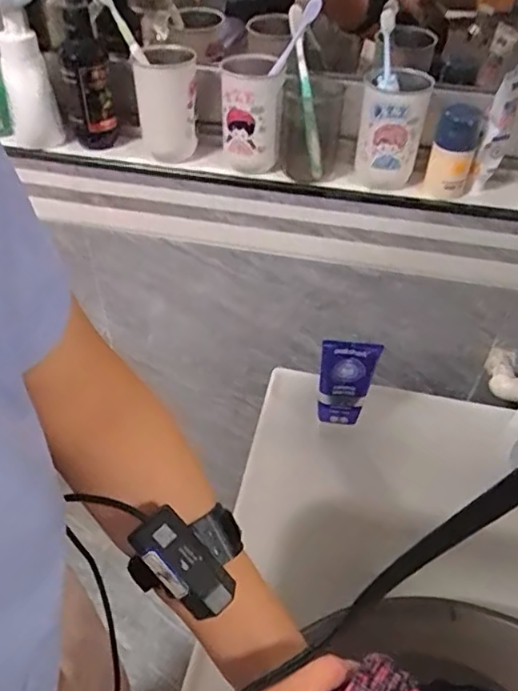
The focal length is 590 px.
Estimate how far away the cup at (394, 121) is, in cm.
71.1
